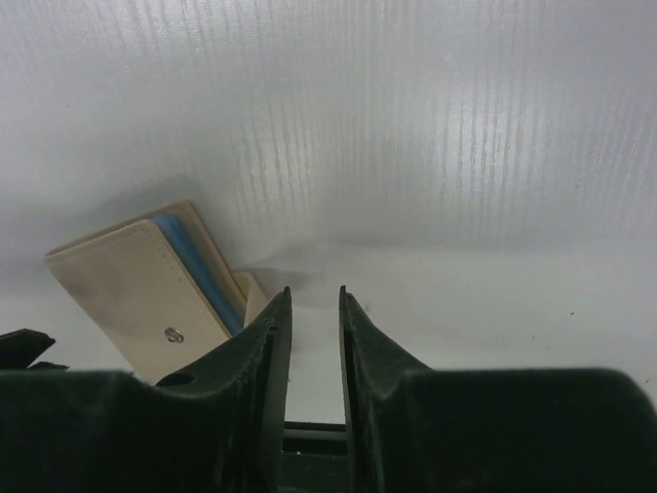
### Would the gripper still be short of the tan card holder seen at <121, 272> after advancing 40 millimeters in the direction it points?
No

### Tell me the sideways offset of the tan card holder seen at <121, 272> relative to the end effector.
Left: 8.2 centimeters

